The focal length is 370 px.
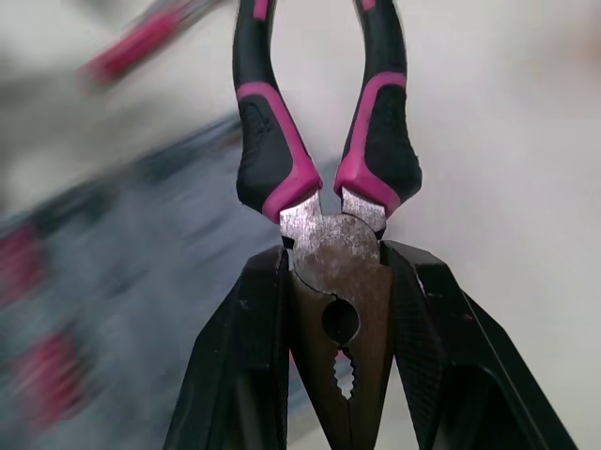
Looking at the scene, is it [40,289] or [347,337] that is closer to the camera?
[347,337]

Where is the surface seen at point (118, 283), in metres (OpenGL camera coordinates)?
(-0.118, -0.038, -0.233)

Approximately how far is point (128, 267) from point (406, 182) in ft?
0.675

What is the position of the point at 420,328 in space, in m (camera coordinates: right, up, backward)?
(0.021, -0.019, -0.066)

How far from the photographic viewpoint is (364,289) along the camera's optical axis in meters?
0.083

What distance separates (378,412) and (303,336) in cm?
2.4

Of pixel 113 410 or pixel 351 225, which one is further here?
pixel 113 410

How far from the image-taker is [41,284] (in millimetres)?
235

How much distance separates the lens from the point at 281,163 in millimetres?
89

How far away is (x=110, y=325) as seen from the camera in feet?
0.728

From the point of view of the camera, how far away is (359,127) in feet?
0.299

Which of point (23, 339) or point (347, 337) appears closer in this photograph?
point (347, 337)

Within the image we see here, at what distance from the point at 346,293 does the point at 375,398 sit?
0.024 m

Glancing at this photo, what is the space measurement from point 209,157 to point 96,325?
13.6 centimetres

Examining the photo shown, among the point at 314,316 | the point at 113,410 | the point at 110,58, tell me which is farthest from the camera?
the point at 110,58

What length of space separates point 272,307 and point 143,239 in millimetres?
204

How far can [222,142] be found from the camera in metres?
0.278

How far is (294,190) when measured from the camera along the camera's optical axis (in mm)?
87

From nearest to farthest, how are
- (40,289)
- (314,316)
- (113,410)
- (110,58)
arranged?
(314,316), (113,410), (40,289), (110,58)

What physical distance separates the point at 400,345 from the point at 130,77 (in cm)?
33.7

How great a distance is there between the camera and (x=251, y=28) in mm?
103

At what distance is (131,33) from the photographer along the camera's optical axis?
0.331m

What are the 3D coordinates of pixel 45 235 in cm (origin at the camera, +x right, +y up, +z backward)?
(-17.9, -0.8, -25.3)
